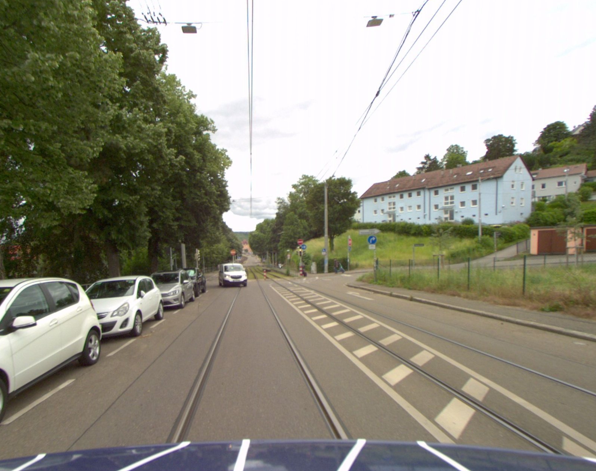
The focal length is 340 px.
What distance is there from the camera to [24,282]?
2162 cm

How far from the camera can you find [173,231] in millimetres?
21873

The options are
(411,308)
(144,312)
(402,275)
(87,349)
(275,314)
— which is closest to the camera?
(87,349)

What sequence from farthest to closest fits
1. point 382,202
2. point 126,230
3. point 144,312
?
point 382,202 → point 126,230 → point 144,312

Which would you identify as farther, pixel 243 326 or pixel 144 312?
pixel 243 326

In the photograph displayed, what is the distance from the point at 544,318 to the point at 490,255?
3773cm

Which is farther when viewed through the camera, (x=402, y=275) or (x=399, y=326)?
(x=402, y=275)

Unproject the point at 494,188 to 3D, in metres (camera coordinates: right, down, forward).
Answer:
(31.73, -7.43, 63.18)

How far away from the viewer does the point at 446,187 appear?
229ft

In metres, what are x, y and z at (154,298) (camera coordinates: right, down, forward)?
(-4.33, 1.85, 9.57)

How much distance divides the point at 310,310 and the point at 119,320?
645 cm

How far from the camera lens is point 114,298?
902 cm

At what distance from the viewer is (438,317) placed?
35.0ft

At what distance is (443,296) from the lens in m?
15.2

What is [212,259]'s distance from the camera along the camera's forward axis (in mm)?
58597

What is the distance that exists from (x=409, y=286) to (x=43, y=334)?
56.8 ft

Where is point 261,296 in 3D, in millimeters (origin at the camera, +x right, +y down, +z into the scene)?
(-1937, 3065, 16803)

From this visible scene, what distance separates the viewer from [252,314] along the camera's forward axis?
10777mm

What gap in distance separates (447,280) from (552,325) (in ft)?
23.6

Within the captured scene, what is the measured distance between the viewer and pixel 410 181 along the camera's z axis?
259 feet

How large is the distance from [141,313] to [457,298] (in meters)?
11.8

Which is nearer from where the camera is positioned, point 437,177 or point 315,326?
point 315,326

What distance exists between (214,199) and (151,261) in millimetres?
7496
